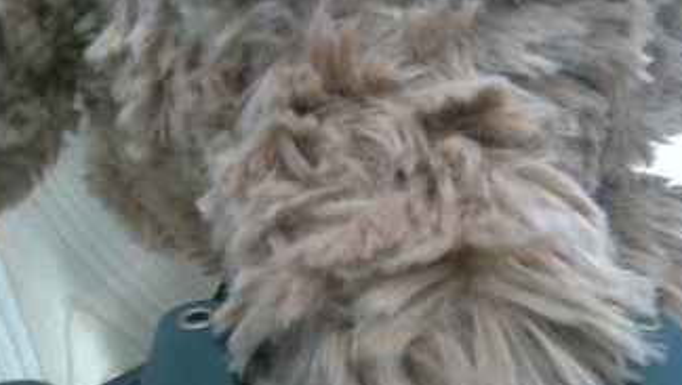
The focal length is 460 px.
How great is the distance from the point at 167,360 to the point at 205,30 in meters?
0.055

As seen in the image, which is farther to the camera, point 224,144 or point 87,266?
point 87,266

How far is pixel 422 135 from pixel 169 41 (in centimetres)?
4.9

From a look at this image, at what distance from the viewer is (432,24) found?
7.3 cm

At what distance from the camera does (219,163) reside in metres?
0.076

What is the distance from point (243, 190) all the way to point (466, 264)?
3.6 cm

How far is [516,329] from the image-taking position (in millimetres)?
63

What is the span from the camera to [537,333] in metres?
0.061

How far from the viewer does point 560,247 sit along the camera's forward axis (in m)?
0.064

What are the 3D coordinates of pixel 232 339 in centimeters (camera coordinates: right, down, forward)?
(-1.6, 2.1, 6.5)

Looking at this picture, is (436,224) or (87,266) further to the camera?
(87,266)

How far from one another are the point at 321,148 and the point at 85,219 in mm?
126

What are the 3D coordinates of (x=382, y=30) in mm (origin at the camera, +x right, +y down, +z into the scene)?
(7, -26, 74)

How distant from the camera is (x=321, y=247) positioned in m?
0.066

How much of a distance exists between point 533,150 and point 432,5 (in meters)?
0.028

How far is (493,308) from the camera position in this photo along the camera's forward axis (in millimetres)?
64

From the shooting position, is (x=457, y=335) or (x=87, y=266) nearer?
(x=457, y=335)

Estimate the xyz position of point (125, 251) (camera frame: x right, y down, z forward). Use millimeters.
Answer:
(-71, 20, 151)

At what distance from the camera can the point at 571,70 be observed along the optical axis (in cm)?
7.3

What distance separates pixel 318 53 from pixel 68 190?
5.53 inches

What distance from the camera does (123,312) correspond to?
0.133 metres
